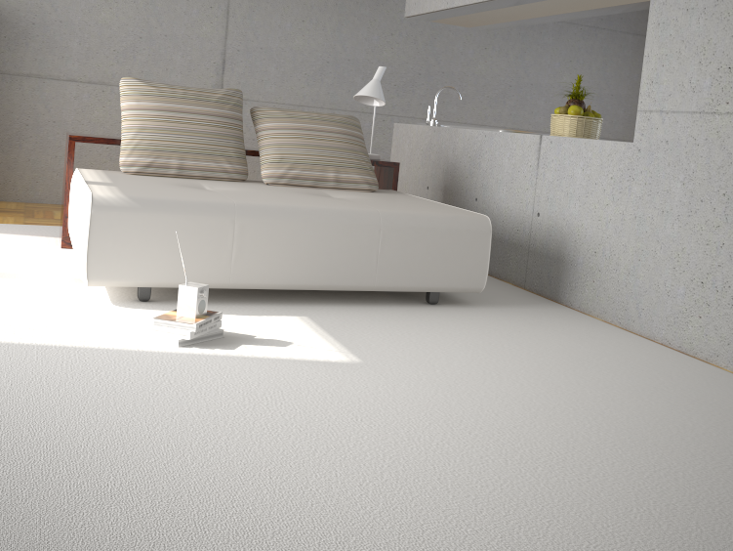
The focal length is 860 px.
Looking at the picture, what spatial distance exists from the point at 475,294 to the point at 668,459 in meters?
2.59

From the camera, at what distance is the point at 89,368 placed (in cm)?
317

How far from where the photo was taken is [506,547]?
82.2 inches

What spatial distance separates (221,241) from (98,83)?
161 inches

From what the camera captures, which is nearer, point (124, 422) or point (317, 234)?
point (124, 422)

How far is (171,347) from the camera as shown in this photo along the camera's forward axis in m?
3.54

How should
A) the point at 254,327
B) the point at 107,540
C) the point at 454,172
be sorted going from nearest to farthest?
1. the point at 107,540
2. the point at 254,327
3. the point at 454,172

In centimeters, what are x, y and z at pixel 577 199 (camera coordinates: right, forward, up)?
(126, 510, 45)

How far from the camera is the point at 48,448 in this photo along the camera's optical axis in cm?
244

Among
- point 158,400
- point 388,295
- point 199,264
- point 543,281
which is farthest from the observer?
point 543,281

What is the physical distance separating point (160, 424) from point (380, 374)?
988 millimetres

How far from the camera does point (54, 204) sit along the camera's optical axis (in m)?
7.72

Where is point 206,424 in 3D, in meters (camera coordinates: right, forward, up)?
(-0.49, 2.72, -0.45)

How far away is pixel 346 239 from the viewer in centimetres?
450

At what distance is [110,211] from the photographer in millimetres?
4066

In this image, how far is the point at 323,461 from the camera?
8.23 feet

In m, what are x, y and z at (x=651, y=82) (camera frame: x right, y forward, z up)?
(1.52, 4.47, 1.03)

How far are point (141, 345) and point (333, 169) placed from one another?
241 cm

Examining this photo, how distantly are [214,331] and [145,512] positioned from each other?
5.33 feet

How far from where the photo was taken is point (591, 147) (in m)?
4.96

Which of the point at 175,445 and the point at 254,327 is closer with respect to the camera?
the point at 175,445

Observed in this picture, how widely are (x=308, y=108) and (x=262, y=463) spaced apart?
20.7 feet

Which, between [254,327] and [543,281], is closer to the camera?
[254,327]
